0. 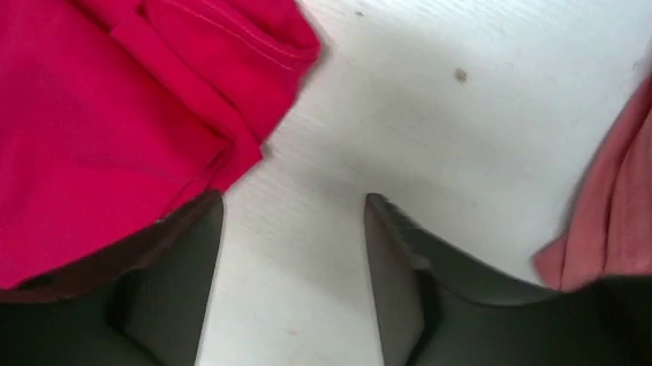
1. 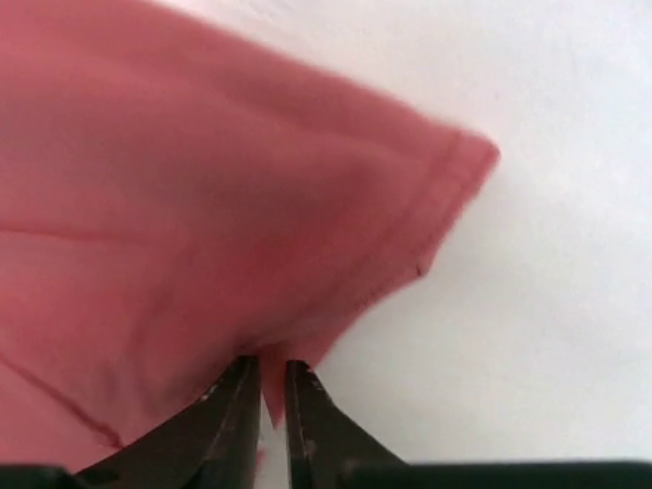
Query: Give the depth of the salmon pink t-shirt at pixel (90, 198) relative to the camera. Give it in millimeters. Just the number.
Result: 134
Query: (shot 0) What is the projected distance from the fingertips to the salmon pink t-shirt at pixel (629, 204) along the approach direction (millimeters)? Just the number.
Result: 23
